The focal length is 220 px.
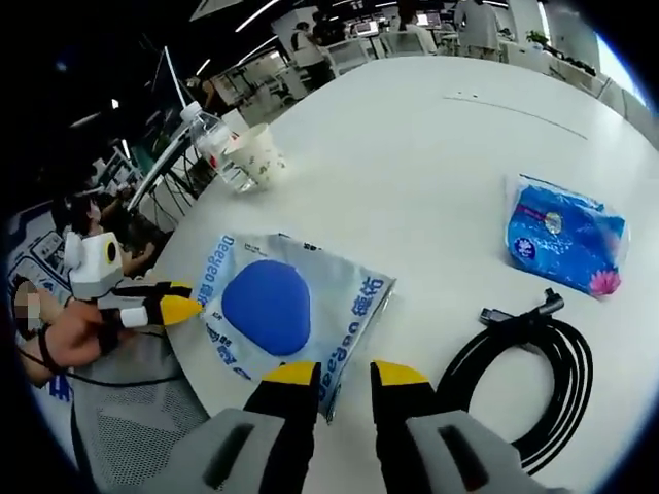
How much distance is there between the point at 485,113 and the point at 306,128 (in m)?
0.335

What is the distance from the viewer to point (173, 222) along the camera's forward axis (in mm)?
1310

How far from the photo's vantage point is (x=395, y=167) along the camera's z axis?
0.221m

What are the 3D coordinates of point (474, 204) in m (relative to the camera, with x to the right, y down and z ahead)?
(0.120, -0.049, 0.163)

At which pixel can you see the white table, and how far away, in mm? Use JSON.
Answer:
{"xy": [434, 154], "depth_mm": 211}

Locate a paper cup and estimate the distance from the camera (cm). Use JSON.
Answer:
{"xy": [255, 154], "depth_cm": 23.7}

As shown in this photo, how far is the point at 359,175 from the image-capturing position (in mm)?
235

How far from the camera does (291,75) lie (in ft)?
8.544

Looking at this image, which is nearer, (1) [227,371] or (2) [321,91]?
(1) [227,371]

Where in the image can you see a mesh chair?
(125, 422)

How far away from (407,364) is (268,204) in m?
0.248

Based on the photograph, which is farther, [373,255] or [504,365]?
[373,255]

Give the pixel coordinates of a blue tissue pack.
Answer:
(561, 235)

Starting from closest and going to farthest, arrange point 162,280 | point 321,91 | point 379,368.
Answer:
point 379,368 < point 162,280 < point 321,91

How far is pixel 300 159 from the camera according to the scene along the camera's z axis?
30.9 cm

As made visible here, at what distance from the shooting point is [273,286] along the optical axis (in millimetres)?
179

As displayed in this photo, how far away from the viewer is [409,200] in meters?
0.191

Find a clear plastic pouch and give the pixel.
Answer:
(272, 304)

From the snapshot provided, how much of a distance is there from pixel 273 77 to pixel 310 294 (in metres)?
4.447

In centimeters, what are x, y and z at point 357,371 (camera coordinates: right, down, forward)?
(1.2, 7.6, 13.3)

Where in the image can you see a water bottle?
(216,140)

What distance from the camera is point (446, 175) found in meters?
0.190

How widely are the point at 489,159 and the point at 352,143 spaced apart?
18.6 centimetres
